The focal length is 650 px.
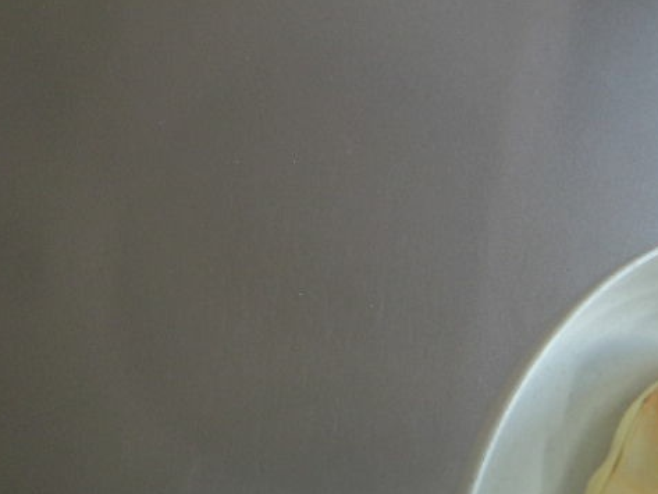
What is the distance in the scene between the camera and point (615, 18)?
353 mm

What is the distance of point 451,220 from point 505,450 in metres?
0.157

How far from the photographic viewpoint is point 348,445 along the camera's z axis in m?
0.307

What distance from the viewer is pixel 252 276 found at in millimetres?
293

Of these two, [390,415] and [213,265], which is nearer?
[213,265]

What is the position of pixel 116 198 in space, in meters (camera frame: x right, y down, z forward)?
(-0.088, -0.020, 0.275)

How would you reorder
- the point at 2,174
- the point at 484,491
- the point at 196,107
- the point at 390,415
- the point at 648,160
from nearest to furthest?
the point at 484,491, the point at 2,174, the point at 196,107, the point at 390,415, the point at 648,160

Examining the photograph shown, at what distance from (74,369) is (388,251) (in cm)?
14.7

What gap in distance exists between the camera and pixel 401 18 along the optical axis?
0.314 meters

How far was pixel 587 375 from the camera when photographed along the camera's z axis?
0.194 m

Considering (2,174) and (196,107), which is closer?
(2,174)

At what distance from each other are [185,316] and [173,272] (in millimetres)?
20

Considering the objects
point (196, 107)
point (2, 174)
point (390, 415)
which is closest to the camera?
point (2, 174)

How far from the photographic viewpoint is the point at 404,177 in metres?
0.315

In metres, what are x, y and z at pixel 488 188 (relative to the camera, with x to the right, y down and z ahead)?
(0.082, -0.030, 0.329)

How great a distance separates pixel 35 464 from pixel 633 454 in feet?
0.734

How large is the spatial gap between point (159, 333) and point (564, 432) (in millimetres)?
170

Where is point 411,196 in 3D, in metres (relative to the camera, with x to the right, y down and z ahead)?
(0.040, -0.025, 0.316)

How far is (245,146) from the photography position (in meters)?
0.291

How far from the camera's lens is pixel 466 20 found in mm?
325

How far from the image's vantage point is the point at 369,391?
0.310 m

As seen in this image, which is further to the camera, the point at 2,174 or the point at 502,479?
the point at 2,174

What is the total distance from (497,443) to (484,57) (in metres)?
0.213
